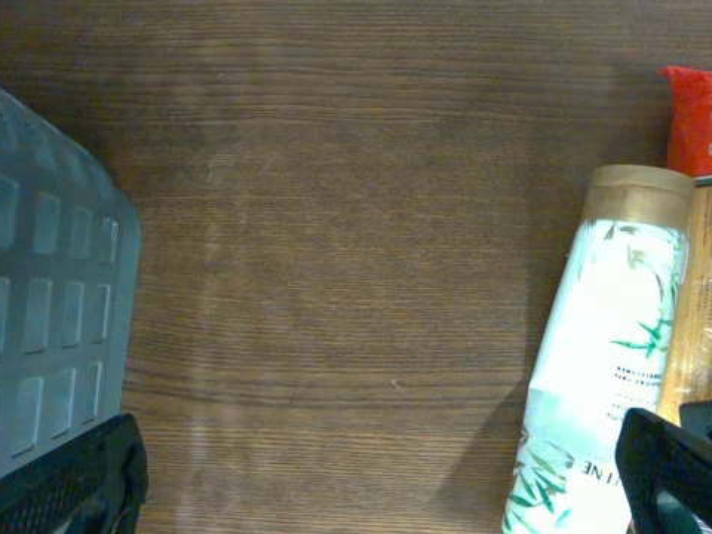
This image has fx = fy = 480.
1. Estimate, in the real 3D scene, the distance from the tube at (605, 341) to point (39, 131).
approximately 10.3 inches
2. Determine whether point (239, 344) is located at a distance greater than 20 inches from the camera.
no
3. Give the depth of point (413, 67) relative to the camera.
approximately 11.1 inches
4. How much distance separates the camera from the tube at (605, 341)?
approximately 8.8 inches
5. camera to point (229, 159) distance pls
approximately 11.3 inches
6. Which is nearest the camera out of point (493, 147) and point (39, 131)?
point (39, 131)
